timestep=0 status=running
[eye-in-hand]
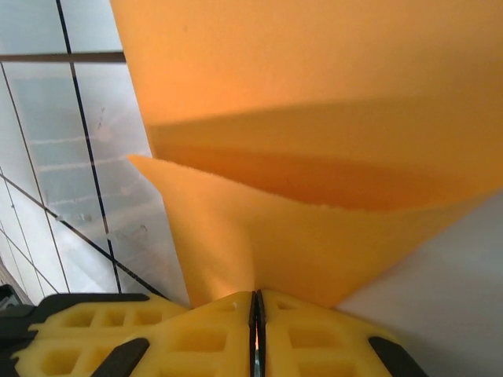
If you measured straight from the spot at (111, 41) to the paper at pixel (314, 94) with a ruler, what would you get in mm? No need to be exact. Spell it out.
Seventy-nine millimetres
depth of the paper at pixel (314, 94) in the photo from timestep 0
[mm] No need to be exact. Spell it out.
Sixty-three millimetres
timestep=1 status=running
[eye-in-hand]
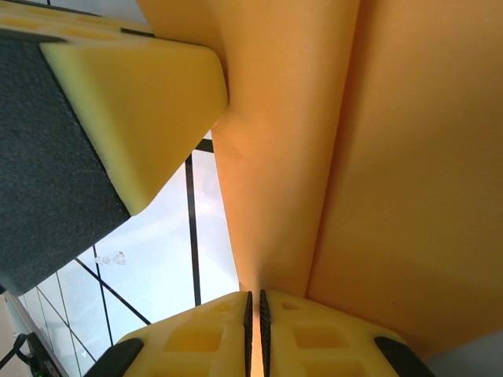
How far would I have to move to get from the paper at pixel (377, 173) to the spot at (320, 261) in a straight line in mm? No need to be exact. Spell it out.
Twenty-seven millimetres
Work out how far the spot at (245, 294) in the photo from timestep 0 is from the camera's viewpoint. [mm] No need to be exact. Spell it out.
Eighty-five millimetres
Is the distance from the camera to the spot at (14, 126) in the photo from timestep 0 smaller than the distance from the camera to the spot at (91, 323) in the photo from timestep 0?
Nope
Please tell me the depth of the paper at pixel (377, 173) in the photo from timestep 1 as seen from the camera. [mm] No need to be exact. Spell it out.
Sixty-two millimetres
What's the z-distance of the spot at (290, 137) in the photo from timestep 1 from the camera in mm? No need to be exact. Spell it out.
Sixty-eight millimetres
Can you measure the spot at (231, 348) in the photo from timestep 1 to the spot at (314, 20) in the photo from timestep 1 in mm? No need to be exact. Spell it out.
Sixty-four millimetres
